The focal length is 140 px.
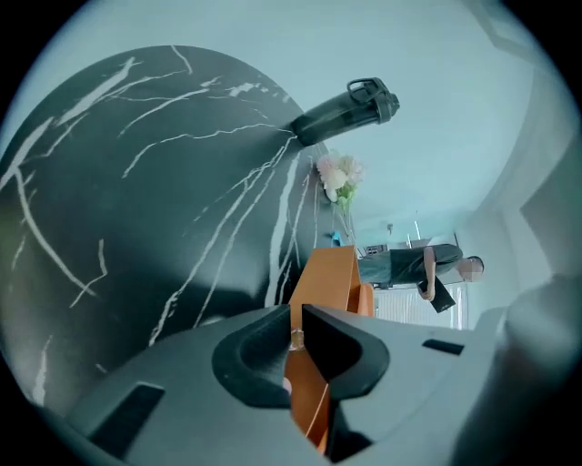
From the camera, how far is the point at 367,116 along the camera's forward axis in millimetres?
187

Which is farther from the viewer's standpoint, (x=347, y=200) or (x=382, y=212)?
(x=382, y=212)

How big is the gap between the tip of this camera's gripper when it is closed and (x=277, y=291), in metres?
0.041

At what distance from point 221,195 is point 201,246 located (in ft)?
0.148

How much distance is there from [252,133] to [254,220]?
113 mm

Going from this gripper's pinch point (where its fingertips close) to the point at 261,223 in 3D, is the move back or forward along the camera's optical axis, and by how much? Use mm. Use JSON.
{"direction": "forward", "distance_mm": 28}

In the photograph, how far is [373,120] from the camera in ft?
0.637

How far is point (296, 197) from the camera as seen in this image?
20.8 centimetres

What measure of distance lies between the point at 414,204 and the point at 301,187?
1779 mm

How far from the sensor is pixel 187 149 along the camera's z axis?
80mm

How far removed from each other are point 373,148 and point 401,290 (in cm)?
239.0

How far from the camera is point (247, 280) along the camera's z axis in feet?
0.372

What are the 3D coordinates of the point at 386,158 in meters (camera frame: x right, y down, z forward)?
(0.723, -0.593, 0.863)

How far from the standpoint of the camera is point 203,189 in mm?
91

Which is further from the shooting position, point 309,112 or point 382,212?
point 382,212

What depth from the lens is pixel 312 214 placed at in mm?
246

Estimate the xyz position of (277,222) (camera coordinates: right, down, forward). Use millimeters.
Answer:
(-18, -15, 160)

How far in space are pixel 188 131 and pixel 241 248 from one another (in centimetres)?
11.0

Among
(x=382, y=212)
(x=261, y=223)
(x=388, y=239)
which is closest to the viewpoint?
(x=261, y=223)

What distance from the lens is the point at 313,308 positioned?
0.319 ft

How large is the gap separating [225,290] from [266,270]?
0.047m

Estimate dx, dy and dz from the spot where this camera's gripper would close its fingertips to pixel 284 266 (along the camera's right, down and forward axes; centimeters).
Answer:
(-1.8, -1.7, 4.8)

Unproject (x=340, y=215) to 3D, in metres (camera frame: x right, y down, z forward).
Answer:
(0.157, -0.065, 0.433)

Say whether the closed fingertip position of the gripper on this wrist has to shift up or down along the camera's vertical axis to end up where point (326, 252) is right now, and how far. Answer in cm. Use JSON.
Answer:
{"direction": "up", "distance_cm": 3.3}

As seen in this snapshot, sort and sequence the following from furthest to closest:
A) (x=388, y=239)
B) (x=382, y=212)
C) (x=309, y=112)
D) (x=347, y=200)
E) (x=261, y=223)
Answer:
(x=388, y=239)
(x=382, y=212)
(x=347, y=200)
(x=309, y=112)
(x=261, y=223)

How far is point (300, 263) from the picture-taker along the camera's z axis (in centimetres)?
18.7

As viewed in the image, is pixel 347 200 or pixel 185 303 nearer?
pixel 185 303
